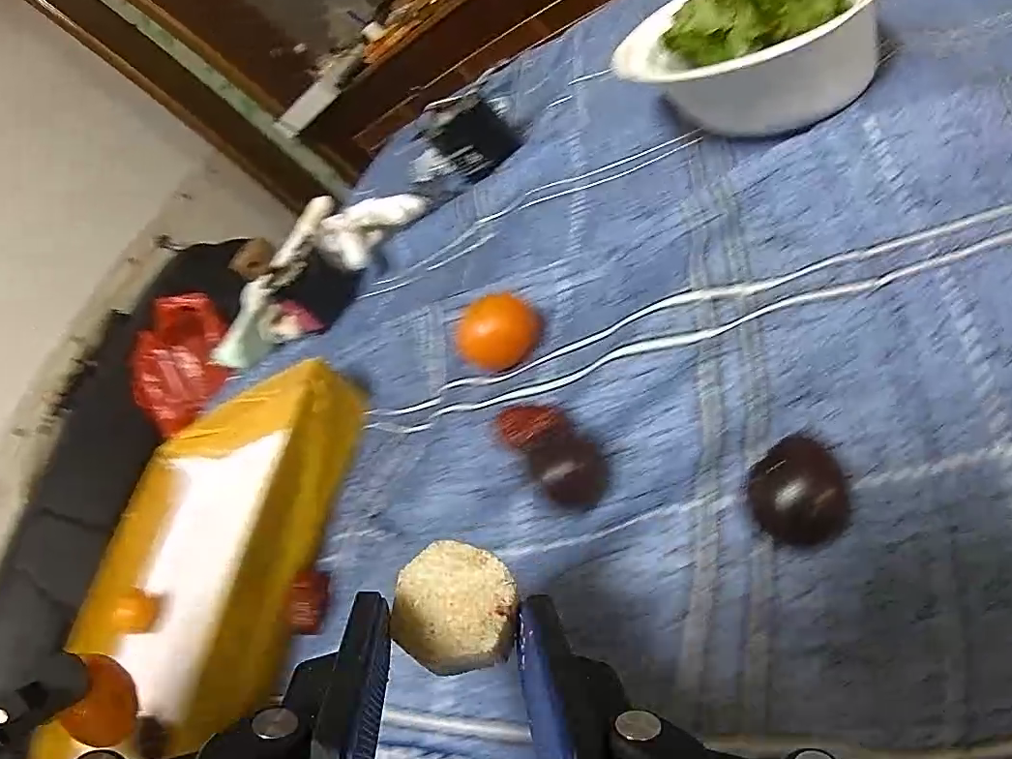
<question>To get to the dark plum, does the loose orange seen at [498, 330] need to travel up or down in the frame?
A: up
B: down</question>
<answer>B</answer>
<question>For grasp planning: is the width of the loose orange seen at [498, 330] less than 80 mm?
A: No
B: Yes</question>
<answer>B</answer>
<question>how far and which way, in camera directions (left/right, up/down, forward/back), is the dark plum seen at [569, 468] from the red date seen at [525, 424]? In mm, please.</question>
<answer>right by 10 mm, down by 15 mm, back by 29 mm</answer>
